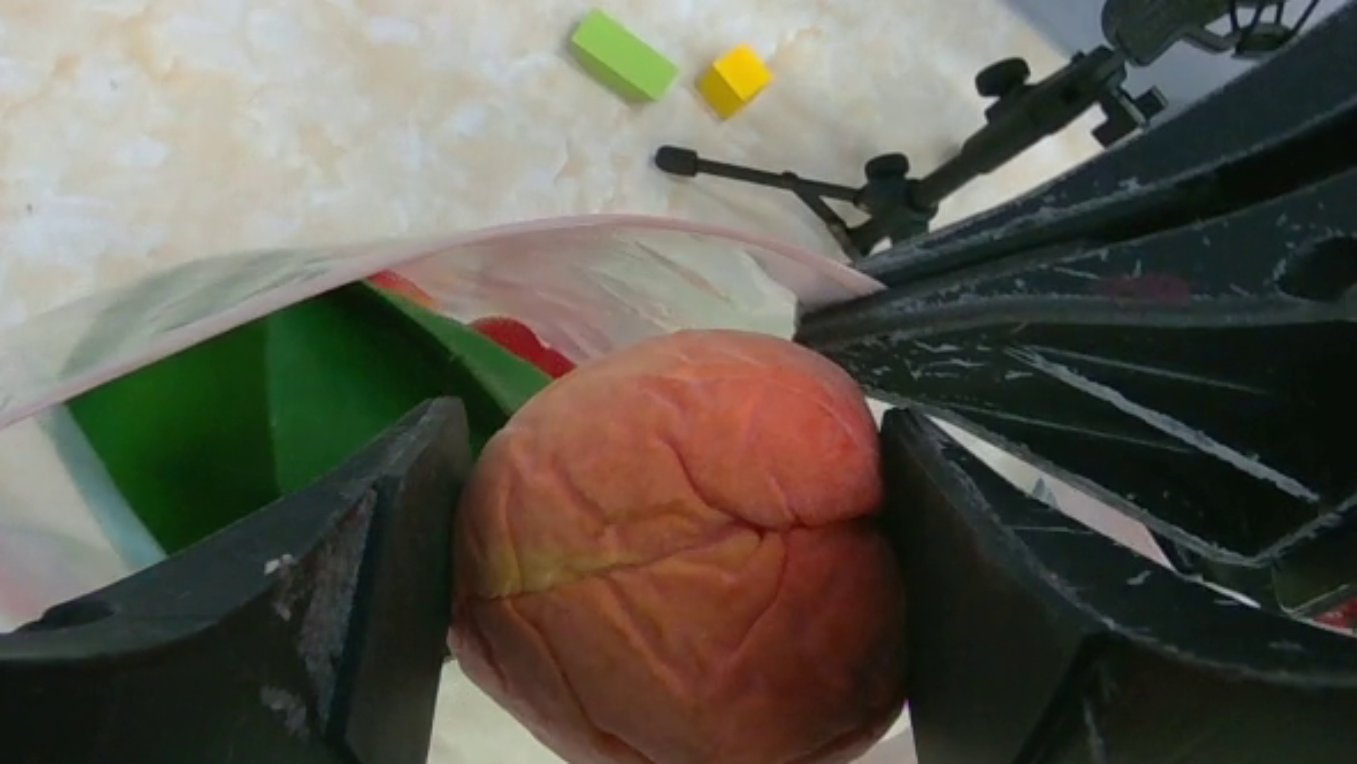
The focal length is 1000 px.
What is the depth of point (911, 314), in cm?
14.9
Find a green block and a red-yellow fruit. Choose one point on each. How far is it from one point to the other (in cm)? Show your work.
Green block: pixel (622, 63), depth ≈ 50.9 cm
Red-yellow fruit: pixel (677, 629), depth ≈ 11.6 cm
Gap in the image plane ≈ 16.4 cm
Depth gap = 50.9 - 11.6 = 39.3 cm
Distance = √(gap in the image plane² + depth gap²) = √(16.4² + 39.3²) = 42.6 cm
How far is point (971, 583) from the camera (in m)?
0.101
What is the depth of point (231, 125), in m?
0.448
